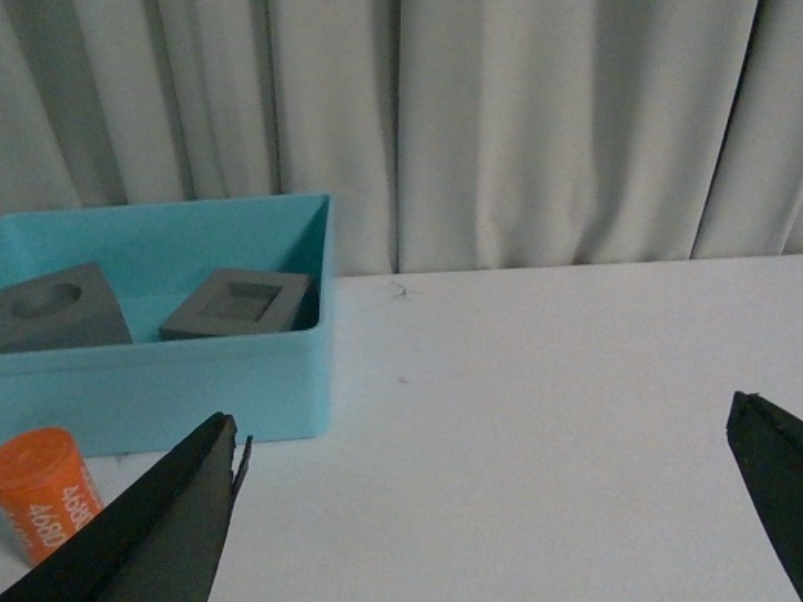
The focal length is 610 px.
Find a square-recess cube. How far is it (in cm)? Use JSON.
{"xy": [240, 303], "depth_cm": 48.6}
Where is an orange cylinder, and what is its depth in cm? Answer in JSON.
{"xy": [37, 479], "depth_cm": 32.4}
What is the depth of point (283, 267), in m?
0.627
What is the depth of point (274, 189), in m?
0.601
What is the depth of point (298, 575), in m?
0.362
